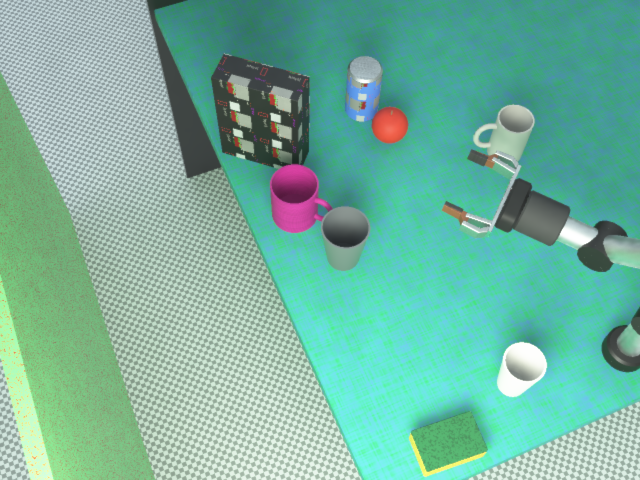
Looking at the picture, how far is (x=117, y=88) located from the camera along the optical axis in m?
2.416

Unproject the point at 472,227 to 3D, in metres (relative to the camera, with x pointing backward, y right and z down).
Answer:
(-1.228, 0.237, -0.019)

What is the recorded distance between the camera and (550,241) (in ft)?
4.045

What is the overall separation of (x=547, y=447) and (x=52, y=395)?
52.45 inches

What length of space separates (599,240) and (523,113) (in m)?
0.350

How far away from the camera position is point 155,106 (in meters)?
2.384

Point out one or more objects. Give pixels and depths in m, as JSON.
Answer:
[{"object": "can", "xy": [363, 88], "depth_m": 1.471}, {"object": "mug", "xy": [504, 137], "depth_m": 1.450}]

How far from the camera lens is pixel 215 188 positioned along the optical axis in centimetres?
224.0

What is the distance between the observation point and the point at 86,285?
6.193ft

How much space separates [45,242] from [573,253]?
94.0 centimetres

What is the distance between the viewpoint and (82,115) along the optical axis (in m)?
2.362

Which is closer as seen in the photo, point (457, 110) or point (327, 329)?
point (327, 329)

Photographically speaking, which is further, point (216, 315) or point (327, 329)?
point (216, 315)

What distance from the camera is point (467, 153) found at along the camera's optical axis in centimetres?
152.7

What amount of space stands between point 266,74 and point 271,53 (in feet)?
1.078

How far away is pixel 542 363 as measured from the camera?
122.3 cm

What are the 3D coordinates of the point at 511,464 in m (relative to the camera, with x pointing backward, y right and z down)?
(-1.866, 0.453, 0.531)

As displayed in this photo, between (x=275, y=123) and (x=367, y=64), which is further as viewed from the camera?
(x=367, y=64)
